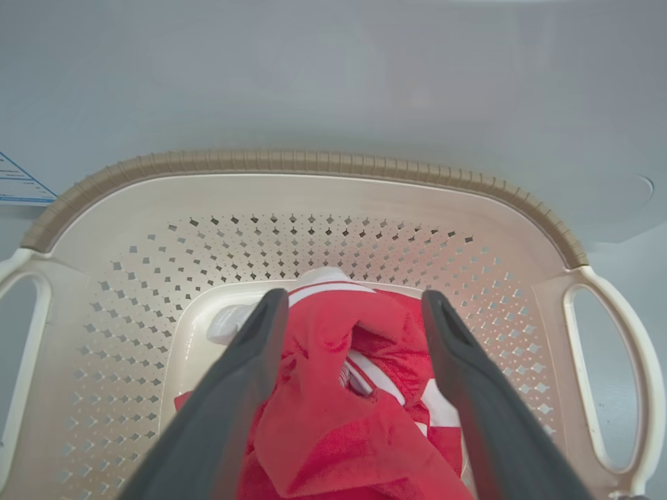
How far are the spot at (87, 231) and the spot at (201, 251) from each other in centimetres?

Just about 7.2 cm.

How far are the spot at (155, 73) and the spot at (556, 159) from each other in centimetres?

Just about 23.7 cm.

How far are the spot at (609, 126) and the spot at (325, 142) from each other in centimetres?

Just about 16.6 cm.

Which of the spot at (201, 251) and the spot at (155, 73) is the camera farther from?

Looks like the spot at (201, 251).

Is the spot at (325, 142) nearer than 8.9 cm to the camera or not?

no

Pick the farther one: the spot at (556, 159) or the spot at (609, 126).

That's the spot at (556, 159).

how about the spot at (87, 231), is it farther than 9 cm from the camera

yes

